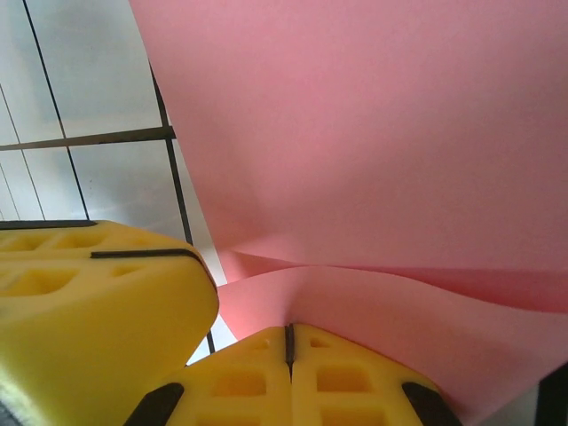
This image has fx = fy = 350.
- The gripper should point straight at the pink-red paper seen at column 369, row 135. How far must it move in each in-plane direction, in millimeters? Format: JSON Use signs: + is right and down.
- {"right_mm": 13, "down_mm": -57}
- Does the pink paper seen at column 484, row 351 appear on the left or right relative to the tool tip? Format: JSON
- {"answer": "right"}
